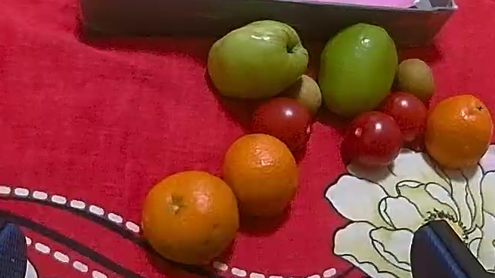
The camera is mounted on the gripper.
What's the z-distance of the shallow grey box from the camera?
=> 0.237 m
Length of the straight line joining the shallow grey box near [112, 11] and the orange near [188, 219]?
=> 0.116 m
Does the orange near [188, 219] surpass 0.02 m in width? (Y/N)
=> Y
